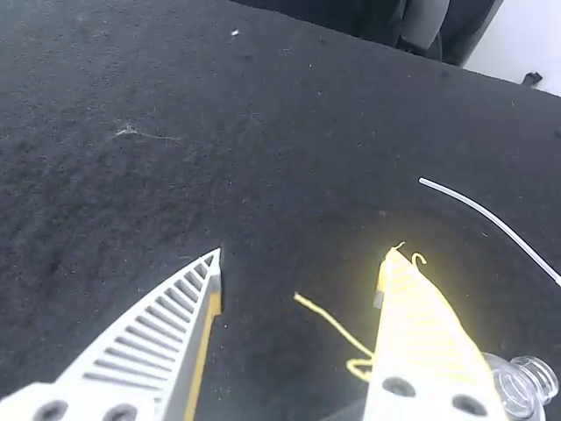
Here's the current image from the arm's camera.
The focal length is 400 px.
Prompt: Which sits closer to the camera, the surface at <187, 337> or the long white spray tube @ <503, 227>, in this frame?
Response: the surface at <187, 337>

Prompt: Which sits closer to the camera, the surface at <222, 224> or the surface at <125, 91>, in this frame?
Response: the surface at <222, 224>

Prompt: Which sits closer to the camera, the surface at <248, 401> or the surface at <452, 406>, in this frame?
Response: the surface at <452, 406>

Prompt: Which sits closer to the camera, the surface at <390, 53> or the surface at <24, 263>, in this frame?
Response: the surface at <24, 263>

